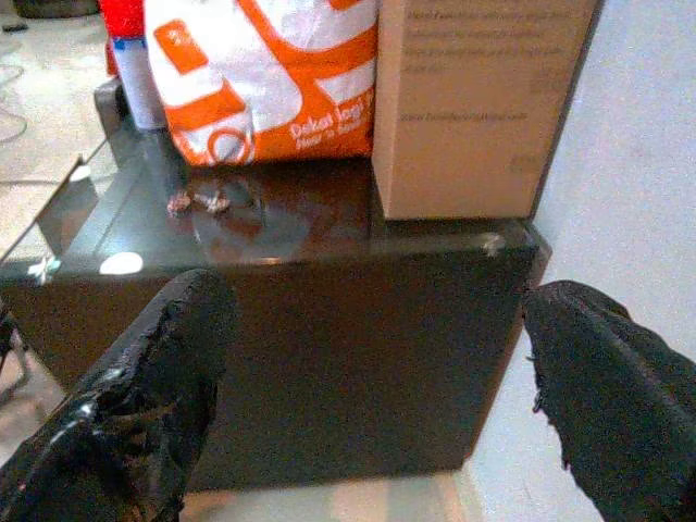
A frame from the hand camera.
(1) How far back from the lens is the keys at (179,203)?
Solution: ~54.2 cm
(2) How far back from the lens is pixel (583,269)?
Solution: ~43.8 cm
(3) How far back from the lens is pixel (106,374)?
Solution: ~6.3 cm
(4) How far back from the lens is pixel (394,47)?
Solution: ~42.2 cm
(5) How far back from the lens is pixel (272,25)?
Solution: ~49.6 cm
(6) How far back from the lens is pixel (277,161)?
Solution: ~62.0 cm
